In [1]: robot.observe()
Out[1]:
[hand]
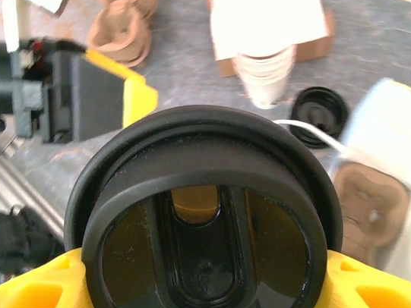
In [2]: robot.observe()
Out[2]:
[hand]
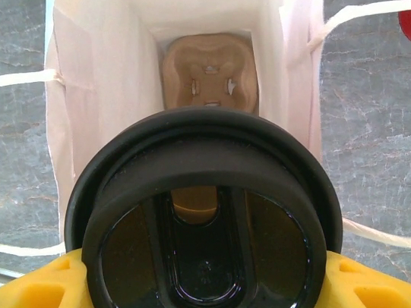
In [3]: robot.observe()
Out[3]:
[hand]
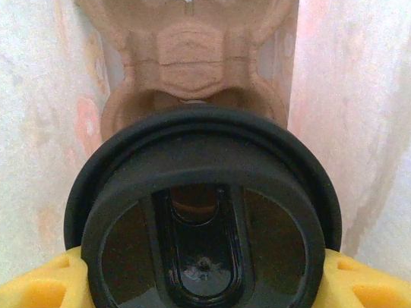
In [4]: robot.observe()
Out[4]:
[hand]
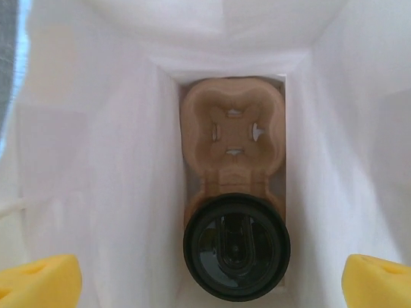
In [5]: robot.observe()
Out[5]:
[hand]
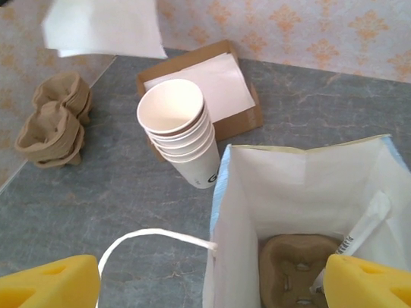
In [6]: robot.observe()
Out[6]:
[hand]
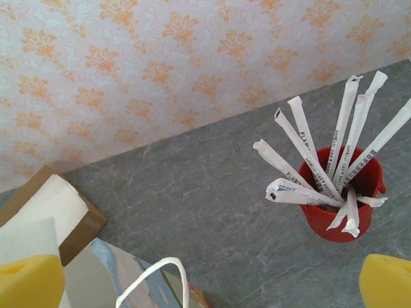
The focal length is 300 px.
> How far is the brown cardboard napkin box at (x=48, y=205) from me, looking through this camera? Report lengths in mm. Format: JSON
{"value_mm": 637}
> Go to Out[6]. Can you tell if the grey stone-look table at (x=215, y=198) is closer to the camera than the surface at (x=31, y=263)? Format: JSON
{"value": false}
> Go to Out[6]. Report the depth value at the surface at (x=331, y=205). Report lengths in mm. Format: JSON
{"value_mm": 360}
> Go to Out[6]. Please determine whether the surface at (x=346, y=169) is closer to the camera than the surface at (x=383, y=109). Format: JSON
{"value": true}
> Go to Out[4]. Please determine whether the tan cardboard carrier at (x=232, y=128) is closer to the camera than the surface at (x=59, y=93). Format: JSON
{"value": false}
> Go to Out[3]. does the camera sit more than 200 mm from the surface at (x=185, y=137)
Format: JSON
{"value": false}
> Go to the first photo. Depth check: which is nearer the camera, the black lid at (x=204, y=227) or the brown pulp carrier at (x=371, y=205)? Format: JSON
{"value": "black lid"}
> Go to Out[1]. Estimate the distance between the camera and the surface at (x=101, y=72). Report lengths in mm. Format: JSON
{"value_mm": 200}
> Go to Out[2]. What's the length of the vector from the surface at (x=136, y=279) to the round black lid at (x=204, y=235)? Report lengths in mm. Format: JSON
{"value_mm": 23}
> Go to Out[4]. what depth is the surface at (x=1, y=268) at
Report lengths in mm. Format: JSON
{"value_mm": 90}
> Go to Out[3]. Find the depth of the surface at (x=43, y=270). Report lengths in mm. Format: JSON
{"value_mm": 75}
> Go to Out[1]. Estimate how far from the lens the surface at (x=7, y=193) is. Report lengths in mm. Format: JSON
{"value_mm": 630}
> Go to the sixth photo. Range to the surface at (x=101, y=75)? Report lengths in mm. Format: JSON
{"value_mm": 525}
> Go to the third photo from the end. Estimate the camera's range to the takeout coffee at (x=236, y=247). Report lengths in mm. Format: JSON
{"value_mm": 244}
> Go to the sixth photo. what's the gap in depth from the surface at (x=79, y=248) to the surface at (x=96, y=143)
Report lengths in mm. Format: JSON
{"value_mm": 99}
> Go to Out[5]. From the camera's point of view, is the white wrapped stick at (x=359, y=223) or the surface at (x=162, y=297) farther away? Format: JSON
{"value": "surface at (x=162, y=297)"}
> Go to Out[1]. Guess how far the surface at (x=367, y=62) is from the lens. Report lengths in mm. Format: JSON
{"value_mm": 524}
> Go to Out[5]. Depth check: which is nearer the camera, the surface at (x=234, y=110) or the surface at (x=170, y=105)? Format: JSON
{"value": "surface at (x=170, y=105)"}
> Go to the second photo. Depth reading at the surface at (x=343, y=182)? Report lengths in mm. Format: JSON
{"value_mm": 379}
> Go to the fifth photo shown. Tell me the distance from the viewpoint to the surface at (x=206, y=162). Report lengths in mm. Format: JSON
{"value_mm": 440}
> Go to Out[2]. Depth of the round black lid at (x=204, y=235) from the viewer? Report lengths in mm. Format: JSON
{"value_mm": 89}
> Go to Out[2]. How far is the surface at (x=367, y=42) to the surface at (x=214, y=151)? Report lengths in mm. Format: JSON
{"value_mm": 375}
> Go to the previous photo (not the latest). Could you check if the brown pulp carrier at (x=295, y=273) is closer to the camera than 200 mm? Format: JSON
{"value": false}
